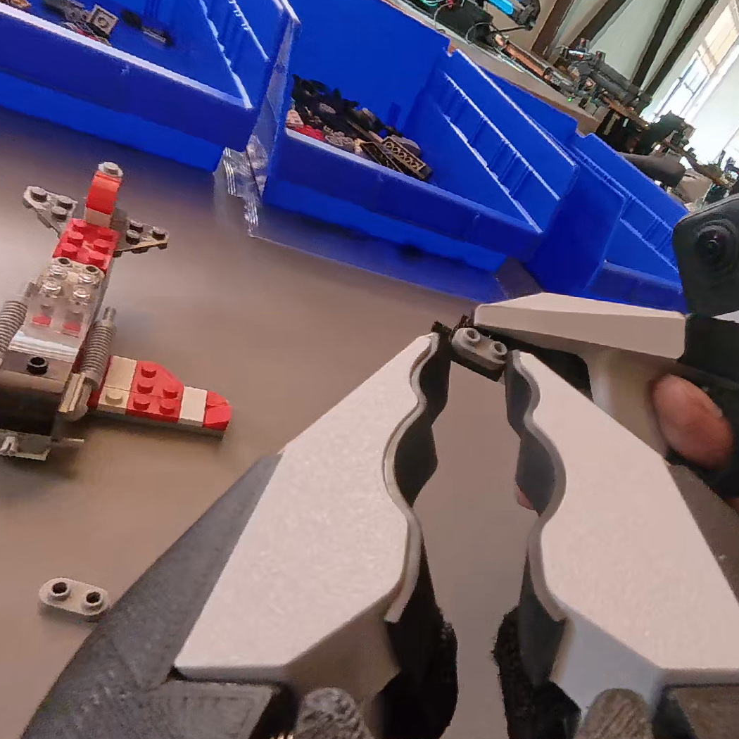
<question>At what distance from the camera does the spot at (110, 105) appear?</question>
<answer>The depth is 12.9 in.</answer>
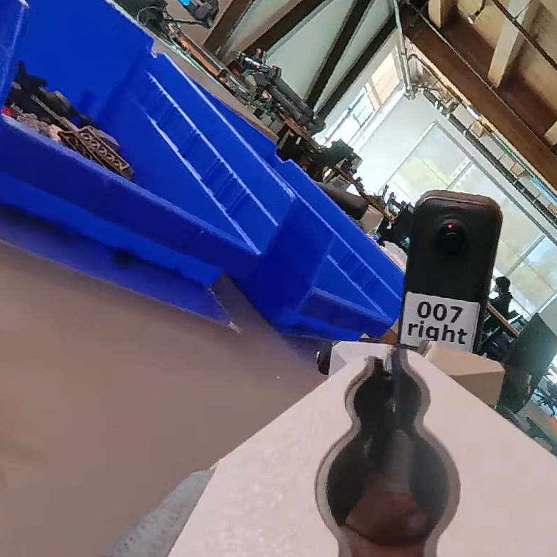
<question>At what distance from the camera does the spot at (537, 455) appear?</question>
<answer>The depth is 3.4 in.</answer>
